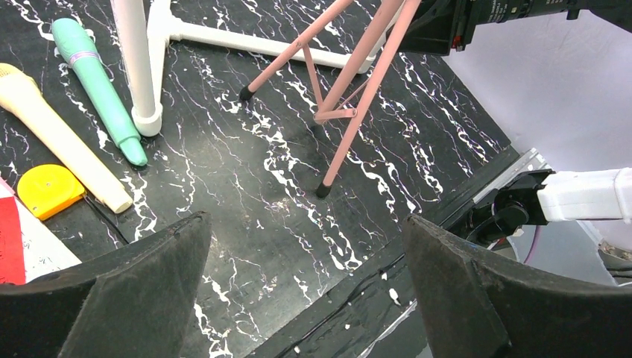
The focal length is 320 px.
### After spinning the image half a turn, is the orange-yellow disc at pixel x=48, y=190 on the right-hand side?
yes

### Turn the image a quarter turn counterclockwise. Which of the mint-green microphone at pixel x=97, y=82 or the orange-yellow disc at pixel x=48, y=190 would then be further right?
the orange-yellow disc

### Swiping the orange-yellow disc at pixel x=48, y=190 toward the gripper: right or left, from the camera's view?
right

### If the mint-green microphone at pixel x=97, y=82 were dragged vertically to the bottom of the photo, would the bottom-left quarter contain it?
yes

